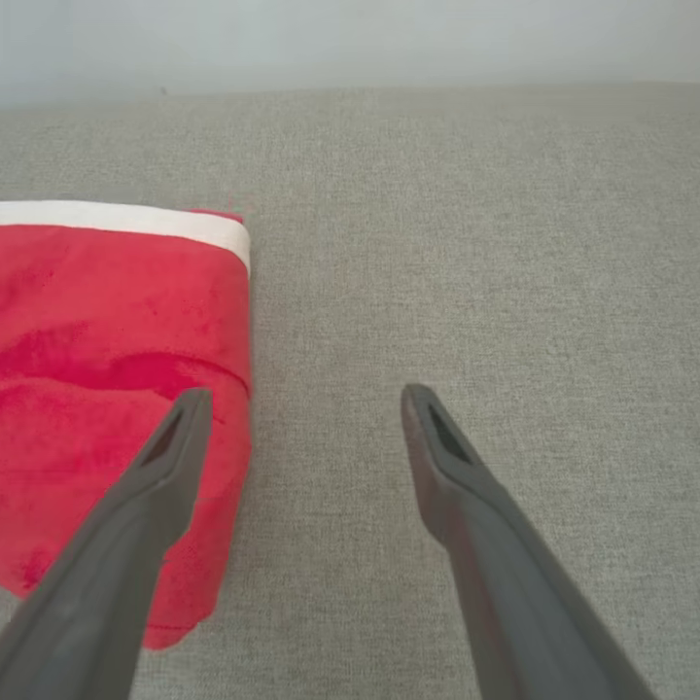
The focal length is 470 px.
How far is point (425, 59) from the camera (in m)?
0.42
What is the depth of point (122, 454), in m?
0.17
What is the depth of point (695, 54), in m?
0.40
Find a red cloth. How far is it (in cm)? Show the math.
Location: (43, 319)
Opposite edges: (7, 587), (85, 203)
Apparent span = sqrt((85 - 7)**2 + (587 - 203)**2) = 392 px
Real span ~ 15.8 cm
Depth = focal length * real span / apparent span = 470 * 15.8 / 392 = 18.9 cm
